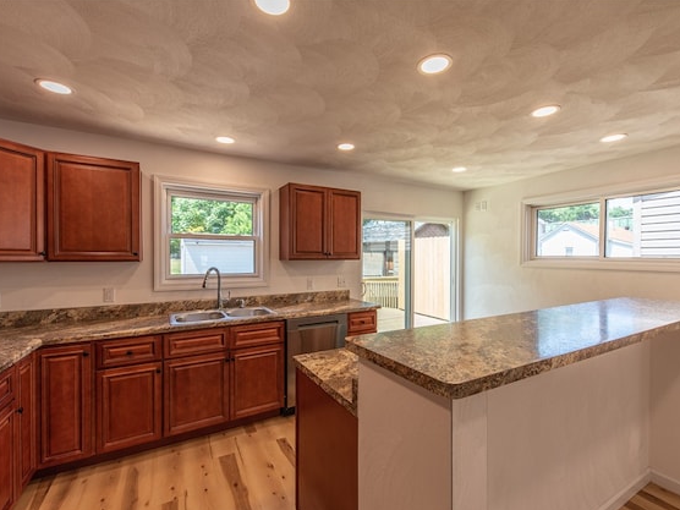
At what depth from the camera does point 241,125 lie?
243 centimetres

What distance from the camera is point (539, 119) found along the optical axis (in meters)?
2.33

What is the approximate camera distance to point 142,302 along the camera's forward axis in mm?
2782

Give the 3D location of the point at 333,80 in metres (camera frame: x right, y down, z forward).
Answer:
(-0.04, -0.99, 1.79)

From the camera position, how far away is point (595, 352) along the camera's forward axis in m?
1.01

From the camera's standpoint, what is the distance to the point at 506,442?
1.19m

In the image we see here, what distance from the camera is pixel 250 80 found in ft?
5.89

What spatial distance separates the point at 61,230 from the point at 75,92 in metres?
1.00

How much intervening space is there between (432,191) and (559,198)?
154cm

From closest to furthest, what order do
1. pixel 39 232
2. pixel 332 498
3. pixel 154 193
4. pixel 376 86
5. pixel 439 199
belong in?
pixel 332 498 → pixel 376 86 → pixel 39 232 → pixel 154 193 → pixel 439 199

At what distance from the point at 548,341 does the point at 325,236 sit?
254 centimetres

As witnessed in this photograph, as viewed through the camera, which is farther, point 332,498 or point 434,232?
point 434,232

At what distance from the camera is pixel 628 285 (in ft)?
10.4

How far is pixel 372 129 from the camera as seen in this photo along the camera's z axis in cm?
250

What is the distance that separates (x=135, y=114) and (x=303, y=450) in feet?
7.99

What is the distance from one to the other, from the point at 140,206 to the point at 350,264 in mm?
2308

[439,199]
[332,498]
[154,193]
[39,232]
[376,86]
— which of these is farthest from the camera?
[439,199]

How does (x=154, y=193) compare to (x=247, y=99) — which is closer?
(x=247, y=99)

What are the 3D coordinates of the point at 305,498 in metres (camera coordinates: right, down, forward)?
(-0.18, 1.25, 1.62)

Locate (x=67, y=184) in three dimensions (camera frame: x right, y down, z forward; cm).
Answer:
(-202, -53, 232)

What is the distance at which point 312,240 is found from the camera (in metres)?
3.34

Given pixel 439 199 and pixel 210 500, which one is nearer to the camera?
pixel 210 500

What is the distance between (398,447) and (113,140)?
3.13m
